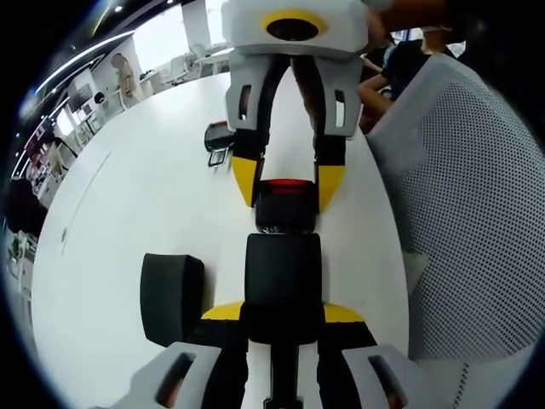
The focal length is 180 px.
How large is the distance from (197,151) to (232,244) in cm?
15.5

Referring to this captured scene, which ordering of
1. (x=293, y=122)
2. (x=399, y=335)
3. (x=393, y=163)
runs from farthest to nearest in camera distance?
(x=293, y=122), (x=393, y=163), (x=399, y=335)

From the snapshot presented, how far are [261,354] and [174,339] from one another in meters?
0.065

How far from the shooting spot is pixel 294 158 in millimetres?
204

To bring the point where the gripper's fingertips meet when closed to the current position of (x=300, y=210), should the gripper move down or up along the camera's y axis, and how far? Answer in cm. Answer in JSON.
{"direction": "up", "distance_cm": 6.4}

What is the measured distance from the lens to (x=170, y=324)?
98 mm

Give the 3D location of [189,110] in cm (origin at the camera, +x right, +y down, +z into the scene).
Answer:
(-19.6, -23.1, 30.6)

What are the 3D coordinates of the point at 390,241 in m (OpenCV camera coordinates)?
(0.105, 0.023, 0.148)

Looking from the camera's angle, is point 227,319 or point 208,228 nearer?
point 227,319

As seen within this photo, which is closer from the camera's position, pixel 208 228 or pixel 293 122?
pixel 208 228

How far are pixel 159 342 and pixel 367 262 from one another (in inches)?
7.27

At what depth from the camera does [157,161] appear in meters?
0.221

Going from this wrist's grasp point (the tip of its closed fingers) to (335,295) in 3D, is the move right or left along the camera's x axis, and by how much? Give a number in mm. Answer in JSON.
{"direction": "right", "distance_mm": 40}

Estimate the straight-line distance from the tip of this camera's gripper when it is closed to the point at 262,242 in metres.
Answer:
0.045

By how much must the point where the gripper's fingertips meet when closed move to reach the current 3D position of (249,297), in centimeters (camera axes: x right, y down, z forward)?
(-2.3, -0.9, -1.2)

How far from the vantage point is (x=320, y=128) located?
5.03 inches

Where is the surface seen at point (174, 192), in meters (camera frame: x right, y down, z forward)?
(-0.124, -0.030, 0.187)

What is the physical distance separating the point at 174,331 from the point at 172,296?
28 millimetres

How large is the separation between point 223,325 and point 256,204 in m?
0.104

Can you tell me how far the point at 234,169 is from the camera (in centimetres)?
15.1

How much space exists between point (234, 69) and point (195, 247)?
0.512 feet

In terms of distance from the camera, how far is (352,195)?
175 millimetres

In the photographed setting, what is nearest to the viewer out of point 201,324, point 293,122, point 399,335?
point 201,324

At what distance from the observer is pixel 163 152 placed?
23.0 cm

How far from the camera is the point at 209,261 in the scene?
0.479ft

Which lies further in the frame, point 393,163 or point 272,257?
point 393,163

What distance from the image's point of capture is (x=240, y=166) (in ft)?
0.487
